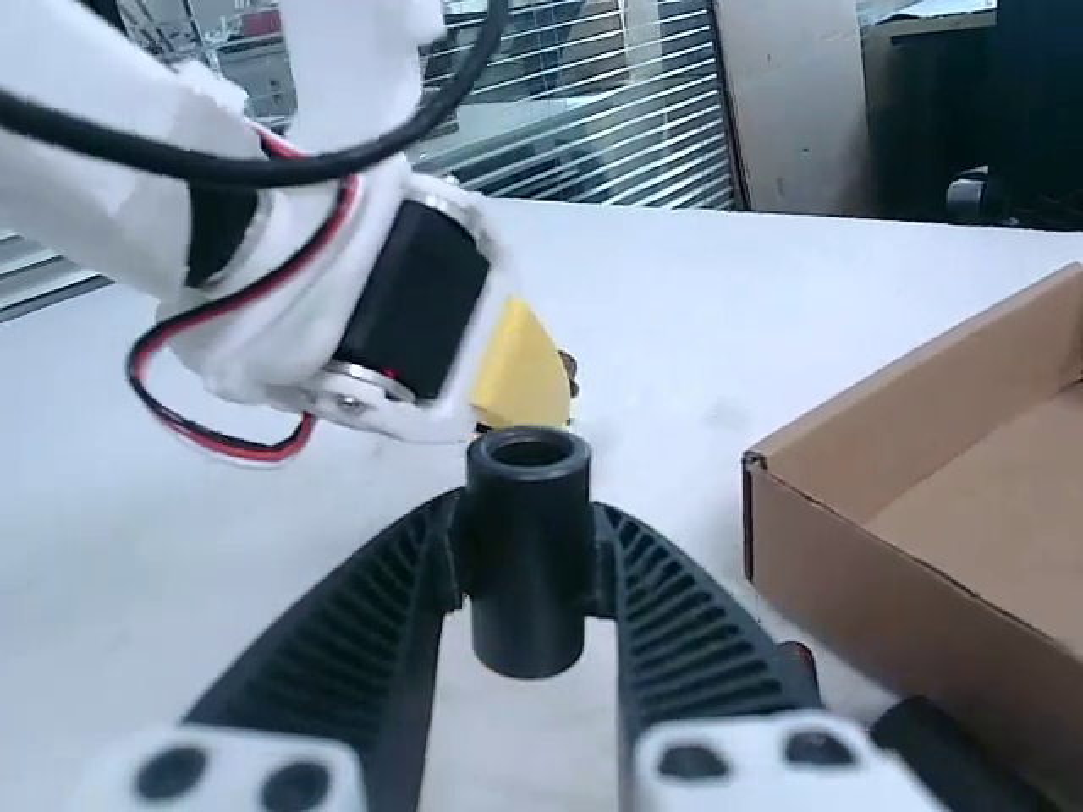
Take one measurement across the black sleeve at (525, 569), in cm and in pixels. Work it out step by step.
Actual size ≈ 4.3 cm
Opposite edges: (525, 427), (525, 679)
Apparent size = 679 - 427 = 252 px
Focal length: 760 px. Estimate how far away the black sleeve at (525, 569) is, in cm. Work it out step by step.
Depth = focal length * actual size / apparent size = 760 * 4.3 / 252 = 13.0 cm
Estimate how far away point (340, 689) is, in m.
0.09
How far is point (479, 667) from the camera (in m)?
0.20
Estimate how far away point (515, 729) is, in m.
0.18
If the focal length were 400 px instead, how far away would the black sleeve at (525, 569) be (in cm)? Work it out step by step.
Depth = focal length * actual size / apparent size = 400 * 4.3 / 252 = 6.8 cm
